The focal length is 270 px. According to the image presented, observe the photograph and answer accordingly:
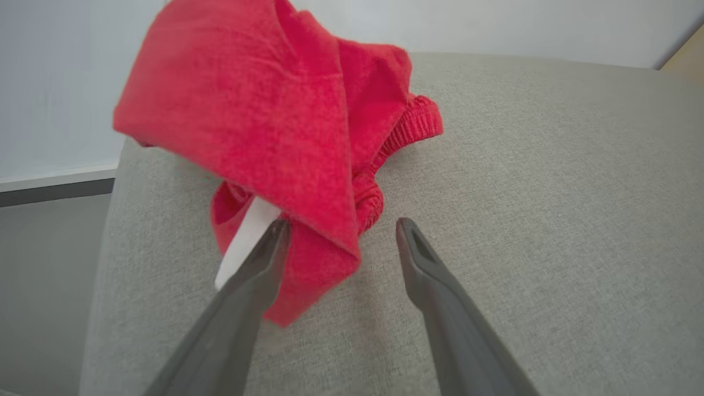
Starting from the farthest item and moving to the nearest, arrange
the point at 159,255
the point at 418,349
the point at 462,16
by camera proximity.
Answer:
the point at 462,16 > the point at 159,255 > the point at 418,349

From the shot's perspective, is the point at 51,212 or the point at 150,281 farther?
the point at 51,212

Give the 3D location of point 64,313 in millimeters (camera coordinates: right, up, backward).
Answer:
(-435, -173, -369)

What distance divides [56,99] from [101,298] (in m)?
0.484

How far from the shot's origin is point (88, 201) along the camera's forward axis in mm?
487

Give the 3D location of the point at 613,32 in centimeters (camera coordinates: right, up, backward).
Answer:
(50.2, 32.0, -50.8)

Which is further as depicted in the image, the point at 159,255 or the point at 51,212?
the point at 51,212

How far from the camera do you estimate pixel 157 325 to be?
0.341 feet

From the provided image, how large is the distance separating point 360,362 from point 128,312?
101 millimetres

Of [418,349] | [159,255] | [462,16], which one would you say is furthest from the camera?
[462,16]

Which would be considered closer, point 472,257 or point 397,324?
point 397,324

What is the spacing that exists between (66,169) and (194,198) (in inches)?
21.98

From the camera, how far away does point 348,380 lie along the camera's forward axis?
0.089m

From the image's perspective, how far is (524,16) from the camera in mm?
463

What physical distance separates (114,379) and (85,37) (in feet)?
1.535

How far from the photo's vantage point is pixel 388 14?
42.5cm

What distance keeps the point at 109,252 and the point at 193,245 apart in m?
0.043

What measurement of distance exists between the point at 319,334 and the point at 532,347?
92mm

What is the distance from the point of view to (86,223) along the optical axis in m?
0.460

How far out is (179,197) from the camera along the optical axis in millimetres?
142

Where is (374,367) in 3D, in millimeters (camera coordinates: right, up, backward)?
(8, -61, -92)

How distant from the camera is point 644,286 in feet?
0.434

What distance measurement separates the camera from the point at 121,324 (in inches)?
4.13
